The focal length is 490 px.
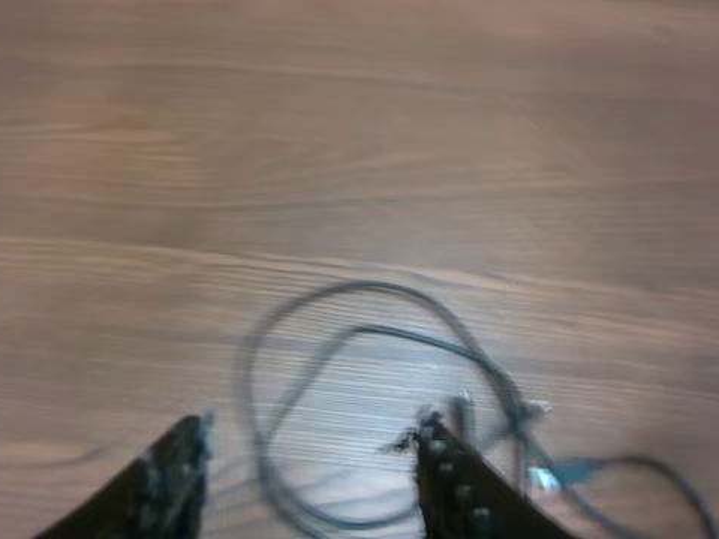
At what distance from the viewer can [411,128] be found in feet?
1.586

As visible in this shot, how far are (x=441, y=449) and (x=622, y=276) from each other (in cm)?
41.7

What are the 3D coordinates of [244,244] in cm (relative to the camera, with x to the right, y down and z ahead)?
(-9.8, -2.1, 40.9)

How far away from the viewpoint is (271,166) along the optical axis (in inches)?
17.55

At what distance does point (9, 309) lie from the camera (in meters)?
0.361

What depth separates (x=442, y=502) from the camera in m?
0.078

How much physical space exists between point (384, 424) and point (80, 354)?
0.777 ft

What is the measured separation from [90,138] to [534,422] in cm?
45.6

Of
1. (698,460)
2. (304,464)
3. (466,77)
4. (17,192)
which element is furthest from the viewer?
(466,77)

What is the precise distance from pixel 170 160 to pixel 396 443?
314 mm

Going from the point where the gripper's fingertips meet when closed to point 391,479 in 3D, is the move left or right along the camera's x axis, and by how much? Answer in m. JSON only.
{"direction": "right", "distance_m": 0.032}

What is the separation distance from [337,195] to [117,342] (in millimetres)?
222

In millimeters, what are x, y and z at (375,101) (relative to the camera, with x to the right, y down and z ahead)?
(15, -169, 493)

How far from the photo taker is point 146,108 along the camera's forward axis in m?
0.458

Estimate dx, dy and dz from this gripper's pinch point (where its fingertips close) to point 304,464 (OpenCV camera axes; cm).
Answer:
(-3.0, 10.5, 24.8)

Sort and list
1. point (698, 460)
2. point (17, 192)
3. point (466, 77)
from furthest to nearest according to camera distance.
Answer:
point (466, 77)
point (17, 192)
point (698, 460)

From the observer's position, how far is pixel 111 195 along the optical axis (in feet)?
1.359

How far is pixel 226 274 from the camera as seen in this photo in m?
0.396

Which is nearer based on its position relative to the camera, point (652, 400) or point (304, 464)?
point (304, 464)

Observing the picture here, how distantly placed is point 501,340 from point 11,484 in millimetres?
375

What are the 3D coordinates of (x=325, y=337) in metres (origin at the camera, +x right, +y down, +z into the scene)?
(-0.027, 0.054, 0.384)

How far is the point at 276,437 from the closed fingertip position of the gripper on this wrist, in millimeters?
273

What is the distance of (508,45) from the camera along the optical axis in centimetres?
54.8

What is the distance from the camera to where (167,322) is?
373mm

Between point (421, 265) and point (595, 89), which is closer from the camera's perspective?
point (421, 265)

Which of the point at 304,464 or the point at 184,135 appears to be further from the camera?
the point at 184,135

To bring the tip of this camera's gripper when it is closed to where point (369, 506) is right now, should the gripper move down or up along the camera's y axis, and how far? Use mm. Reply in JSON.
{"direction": "down", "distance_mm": 131}
